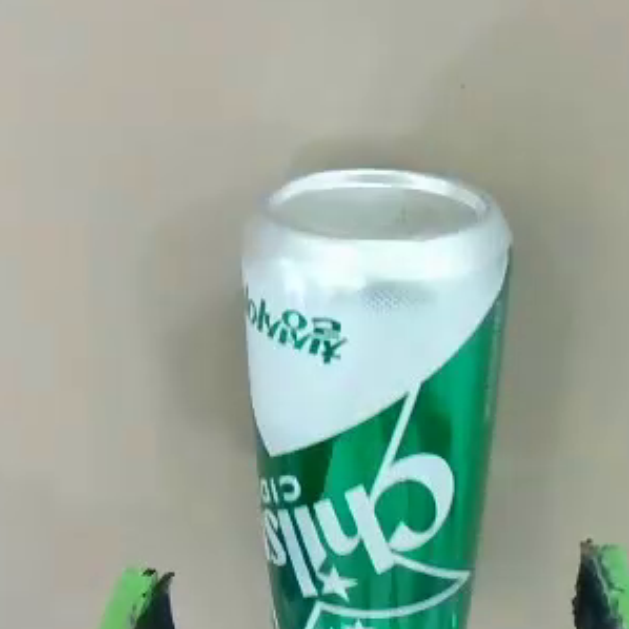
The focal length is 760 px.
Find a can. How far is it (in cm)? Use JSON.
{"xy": [375, 268], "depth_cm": 12.8}
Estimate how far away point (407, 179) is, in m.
0.16
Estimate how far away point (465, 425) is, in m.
0.15
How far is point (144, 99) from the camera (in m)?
0.16
